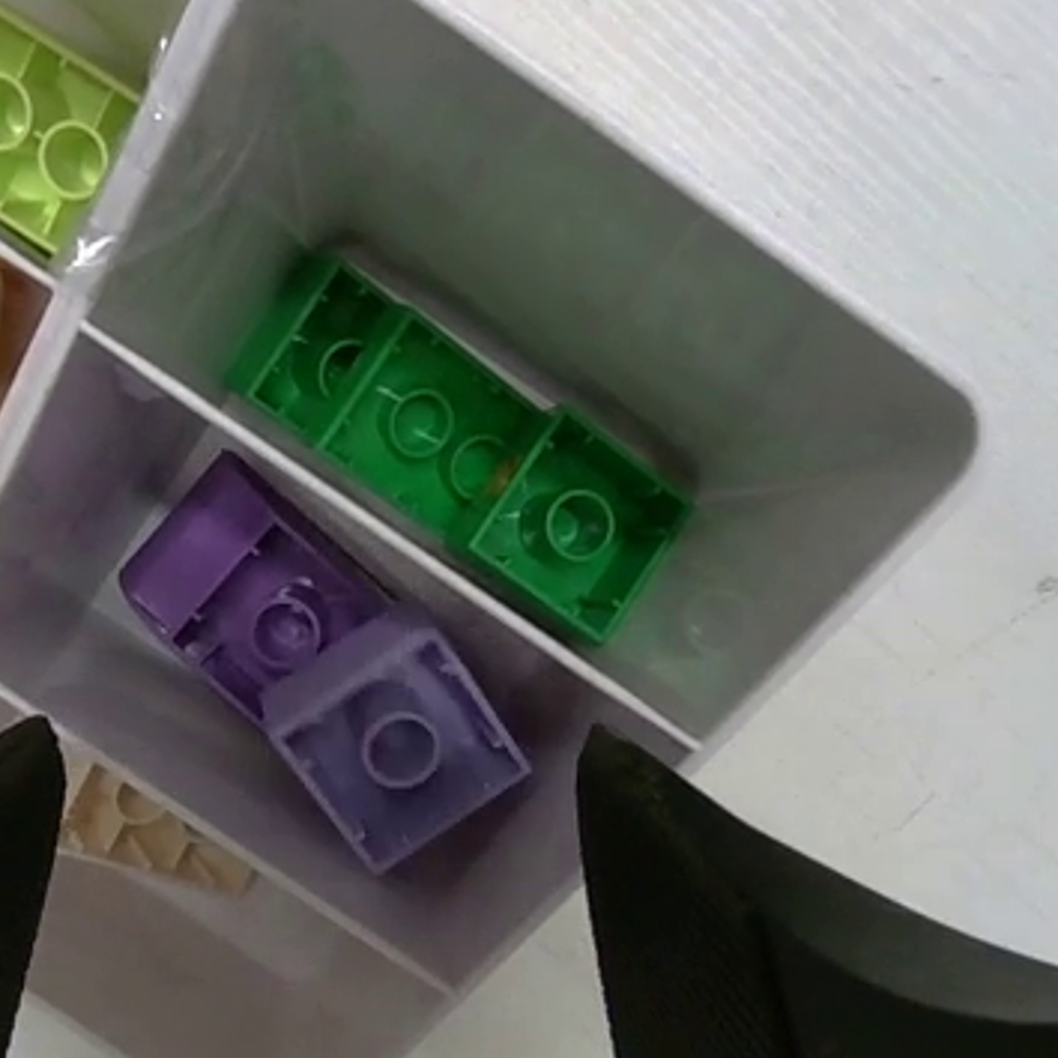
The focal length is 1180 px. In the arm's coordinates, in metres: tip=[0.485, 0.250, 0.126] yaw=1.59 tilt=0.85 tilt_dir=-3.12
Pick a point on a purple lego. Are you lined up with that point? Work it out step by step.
Purple lego: pixel (387, 730)
Spot straight below the gripper: (328, 715)
Gap right in the image ≈ 0.010 m
Gap up in the image ≈ -0.002 m
Image right, in the arm's axes = (cos(yaw), sin(yaw)) = (cos(1.59), sin(1.59)) = (-0.019, 1.000)
Image up, in the arm's axes = (-sin(yaw), cos(yaw)) = (-1.000, -0.019)
Move = gap right * image right + gap up * image up = 0.010 * (-0.019, 1.000) + (-0.002) * (-1.000, -0.019) = (0.002, 0.010) m
Target = tip + move = (0.485, 0.250) + (0.002, 0.010) = (0.487, 0.260) m
Distance to move = sqrt(0.002^2 + 0.010^2) = 0.010 m
Lined up (within 0.02 m)? 0.010 < 0.02, so yes
